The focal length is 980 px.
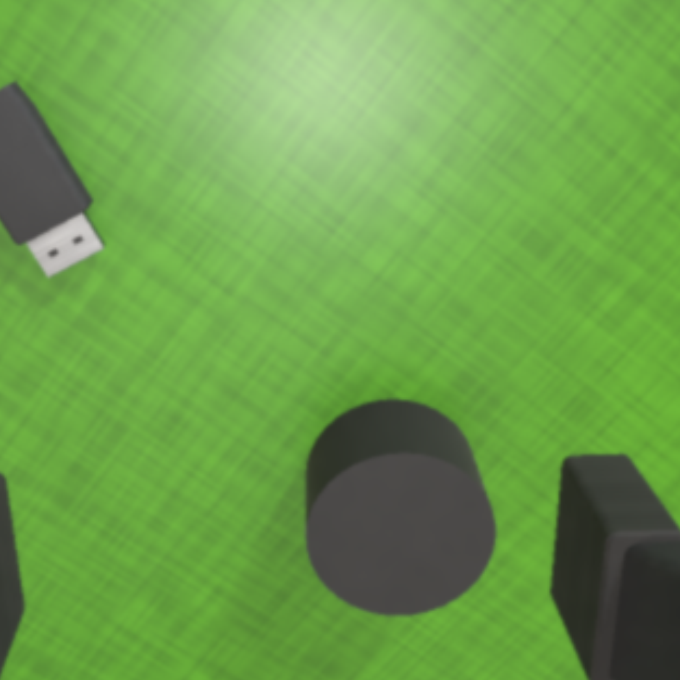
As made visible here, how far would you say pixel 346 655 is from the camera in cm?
25.4

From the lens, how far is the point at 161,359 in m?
0.22

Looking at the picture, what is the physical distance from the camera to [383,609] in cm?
21.7

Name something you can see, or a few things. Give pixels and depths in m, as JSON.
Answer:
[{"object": "plug", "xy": [27, 177], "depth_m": 0.199}, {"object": "cap", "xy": [396, 509], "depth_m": 0.207}]

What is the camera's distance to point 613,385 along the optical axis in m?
0.23
